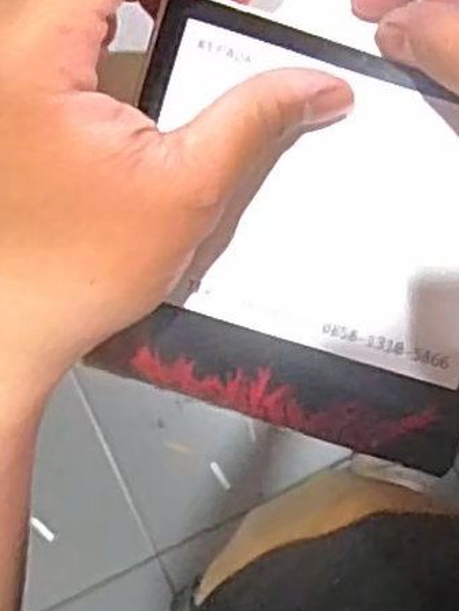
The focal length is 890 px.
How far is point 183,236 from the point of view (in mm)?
198

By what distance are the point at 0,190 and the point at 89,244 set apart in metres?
0.020

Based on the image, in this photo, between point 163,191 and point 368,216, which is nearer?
point 163,191

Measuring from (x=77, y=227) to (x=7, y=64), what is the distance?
34mm

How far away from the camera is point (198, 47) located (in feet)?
0.713

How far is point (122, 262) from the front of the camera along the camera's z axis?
191mm

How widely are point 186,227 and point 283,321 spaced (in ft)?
0.137

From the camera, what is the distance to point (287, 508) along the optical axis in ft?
1.890

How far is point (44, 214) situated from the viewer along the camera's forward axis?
18.3 cm

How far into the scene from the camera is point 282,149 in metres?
0.221

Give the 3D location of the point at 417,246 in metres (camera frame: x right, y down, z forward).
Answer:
(0.048, -0.015, 0.222)

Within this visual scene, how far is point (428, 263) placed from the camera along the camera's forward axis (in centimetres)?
22.1

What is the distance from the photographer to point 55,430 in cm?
124.5

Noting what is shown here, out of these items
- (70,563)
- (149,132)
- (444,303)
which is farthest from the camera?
(70,563)

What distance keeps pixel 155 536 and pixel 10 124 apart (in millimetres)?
1138

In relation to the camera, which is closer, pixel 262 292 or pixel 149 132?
pixel 149 132

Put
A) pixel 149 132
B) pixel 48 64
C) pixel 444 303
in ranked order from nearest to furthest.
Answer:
1. pixel 48 64
2. pixel 149 132
3. pixel 444 303

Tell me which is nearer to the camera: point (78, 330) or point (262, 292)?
point (78, 330)

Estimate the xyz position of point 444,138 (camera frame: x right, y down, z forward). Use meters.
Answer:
(0.055, -0.043, 0.221)

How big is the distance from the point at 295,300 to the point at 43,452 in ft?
3.524

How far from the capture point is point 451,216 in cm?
22.1

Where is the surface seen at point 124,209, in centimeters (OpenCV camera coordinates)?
(-2.2, -2.0, 18.7)
